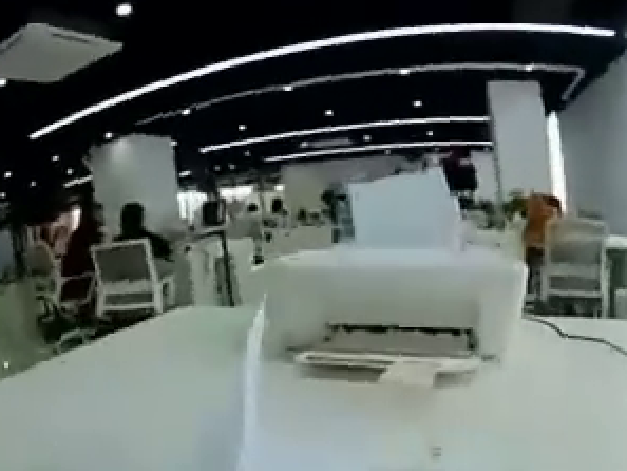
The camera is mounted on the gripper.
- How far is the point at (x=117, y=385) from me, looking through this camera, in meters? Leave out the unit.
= 0.58
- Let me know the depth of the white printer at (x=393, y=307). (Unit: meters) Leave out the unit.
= 0.68
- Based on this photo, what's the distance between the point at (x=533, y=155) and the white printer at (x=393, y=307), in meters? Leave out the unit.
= 5.31
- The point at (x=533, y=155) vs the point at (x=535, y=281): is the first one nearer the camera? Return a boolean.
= False
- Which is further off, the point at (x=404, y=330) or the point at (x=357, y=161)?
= point at (x=357, y=161)
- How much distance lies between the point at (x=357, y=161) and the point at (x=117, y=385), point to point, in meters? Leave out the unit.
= 5.42
